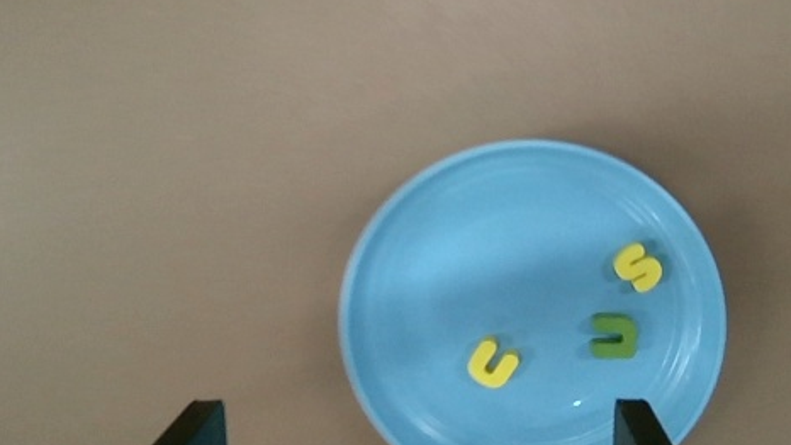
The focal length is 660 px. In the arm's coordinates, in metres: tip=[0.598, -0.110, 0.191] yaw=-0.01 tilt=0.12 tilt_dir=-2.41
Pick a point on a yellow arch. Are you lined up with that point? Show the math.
Yellow arch: pixel (491, 371)
Going straight down, the gripper lands at: (475, 222)
Error right in the image: about 0.008 m
Error up in the image: about -0.082 m
Image right, in the arm's axes = (cos(yaw), sin(yaw)) = (cos(-0.01), sin(-0.01)) = (1.000, -0.010)
Image up, in the arm's axes = (-sin(yaw), cos(yaw)) = (0.010, 1.000)
Move = error right * image right + error up * image up = 0.008 * (1.000, -0.010) + (-0.082) * (0.010, 1.000) = (0.007, -0.082) m
Goal = tip + move = (0.598, -0.110) + (0.007, -0.082) = (0.605, -0.192) m
Length of the move = sqrt(0.007^2 + (-0.082)^2) = 0.082 m
Lined up (within 0.02 m)? 0.082 >= 0.02, so no
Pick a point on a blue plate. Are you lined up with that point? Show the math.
Blue plate: pixel (493, 243)
Going straight down, the gripper lands at: (475, 222)
Error right in the image: about 0.009 m
Error up in the image: about -0.012 m
Image right, in the arm's axes = (cos(yaw), sin(yaw)) = (cos(-0.01), sin(-0.01)) = (1.000, -0.010)
Image up, in the arm's axes = (-sin(yaw), cos(yaw)) = (0.010, 1.000)
Move = error right * image right + error up * image up = 0.009 * (1.000, -0.010) + (-0.012) * (0.010, 1.000) = (0.009, -0.012) m
Goal = tip + move = (0.598, -0.110) + (0.009, -0.012) = (0.607, -0.122) m
Length of the move = sqrt(0.009^2 + (-0.012)^2) = 0.015 m
Lined up (within 0.02 m)? 0.015 < 0.02, so yes
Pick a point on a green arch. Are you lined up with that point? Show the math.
Green arch: pixel (611, 337)
Going straight down, the gripper lands at: (475, 222)
Error right in the image: about 0.073 m
Error up in the image: about -0.064 m
Image right, in the arm's axes = (cos(yaw), sin(yaw)) = (cos(-0.01), sin(-0.01)) = (1.000, -0.010)
Image up, in the arm's axes = (-sin(yaw), cos(yaw)) = (0.010, 1.000)
Move = error right * image right + error up * image up = 0.073 * (1.000, -0.010) + (-0.064) * (0.010, 1.000) = (0.072, -0.065) m
Goal = tip + move = (0.598, -0.110) + (0.072, -0.065) = (0.670, -0.175) m
Length of the move = sqrt(0.072^2 + (-0.065)^2) = 0.097 m
Lined up (within 0.02 m)? 0.097 >= 0.02, so no
